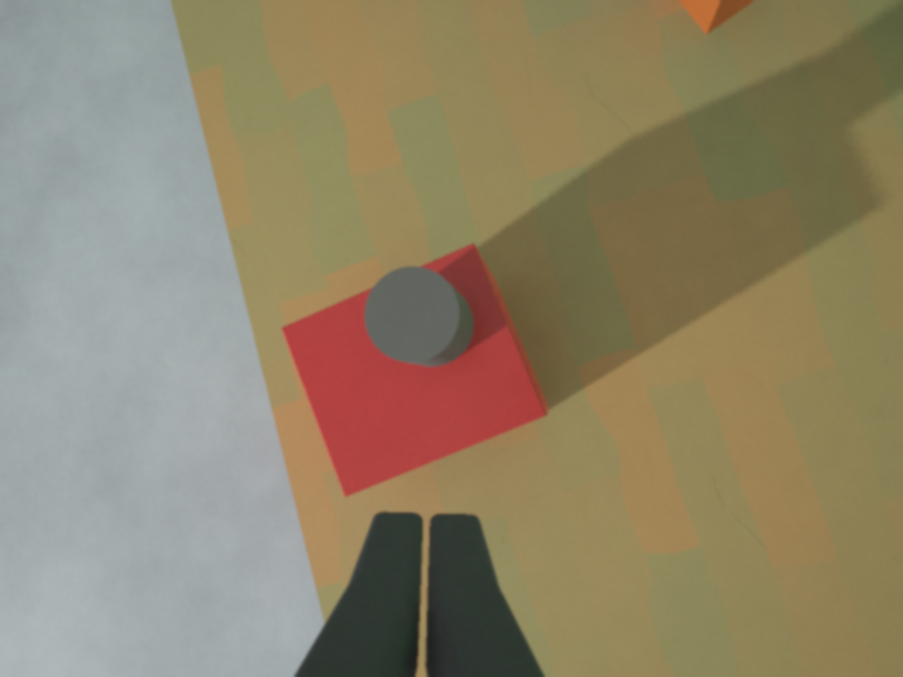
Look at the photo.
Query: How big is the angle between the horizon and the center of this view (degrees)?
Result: 80
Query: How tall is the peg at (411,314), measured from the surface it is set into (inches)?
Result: 1.3
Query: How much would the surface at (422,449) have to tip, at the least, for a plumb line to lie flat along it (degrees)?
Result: 90
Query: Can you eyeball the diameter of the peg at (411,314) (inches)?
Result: 1.0
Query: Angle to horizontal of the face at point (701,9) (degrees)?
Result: 90
